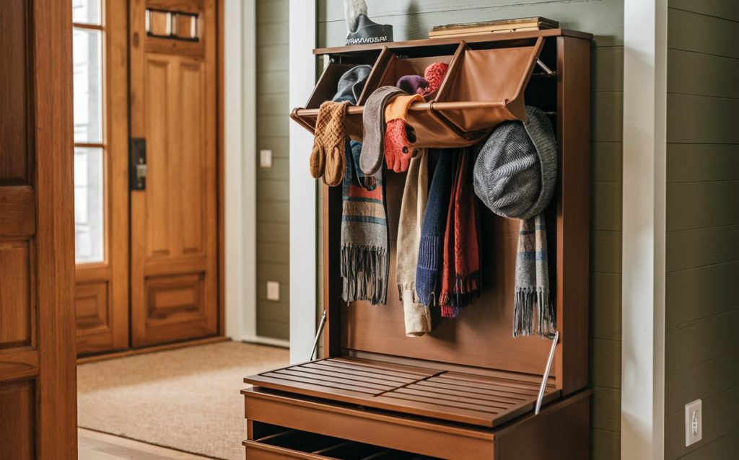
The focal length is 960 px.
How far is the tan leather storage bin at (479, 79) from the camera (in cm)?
242.4
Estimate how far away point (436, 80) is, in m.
2.582
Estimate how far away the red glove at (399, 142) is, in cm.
241.4
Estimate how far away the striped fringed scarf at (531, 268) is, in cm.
247.5
